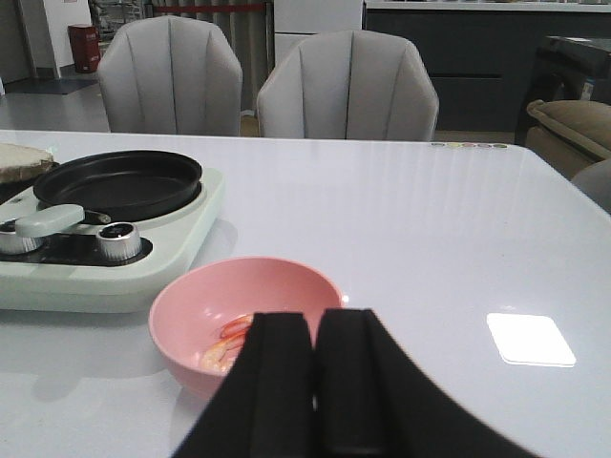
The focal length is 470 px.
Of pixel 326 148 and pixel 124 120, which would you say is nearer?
pixel 326 148

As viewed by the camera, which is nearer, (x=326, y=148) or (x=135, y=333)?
(x=135, y=333)

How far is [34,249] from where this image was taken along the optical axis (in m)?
0.391

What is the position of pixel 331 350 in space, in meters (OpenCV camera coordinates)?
(0.006, 0.027, 0.096)

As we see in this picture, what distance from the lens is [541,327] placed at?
404mm

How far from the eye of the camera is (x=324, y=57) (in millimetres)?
1311

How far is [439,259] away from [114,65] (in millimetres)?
1471

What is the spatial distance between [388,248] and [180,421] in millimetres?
292

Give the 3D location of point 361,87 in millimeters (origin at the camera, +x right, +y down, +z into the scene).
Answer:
(163, -364, 1311)

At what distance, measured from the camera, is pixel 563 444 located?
29.9cm

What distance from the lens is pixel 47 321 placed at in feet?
1.326

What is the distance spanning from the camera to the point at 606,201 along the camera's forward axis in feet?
2.140

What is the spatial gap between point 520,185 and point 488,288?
30.5cm

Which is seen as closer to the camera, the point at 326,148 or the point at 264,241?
the point at 264,241

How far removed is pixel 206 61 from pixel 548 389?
1611 mm

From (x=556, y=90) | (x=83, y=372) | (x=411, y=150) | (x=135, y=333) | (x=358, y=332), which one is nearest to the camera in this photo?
(x=358, y=332)

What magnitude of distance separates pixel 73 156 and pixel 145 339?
20.86 inches

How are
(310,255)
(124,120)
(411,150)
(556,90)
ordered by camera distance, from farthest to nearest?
(556,90) > (124,120) > (411,150) > (310,255)

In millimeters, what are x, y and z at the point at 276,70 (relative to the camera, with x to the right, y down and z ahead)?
(-72, -405, 1290)

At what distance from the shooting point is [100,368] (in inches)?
13.98

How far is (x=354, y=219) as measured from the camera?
590 mm

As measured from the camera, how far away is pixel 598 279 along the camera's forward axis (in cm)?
47.3

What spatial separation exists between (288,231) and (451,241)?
0.188 metres
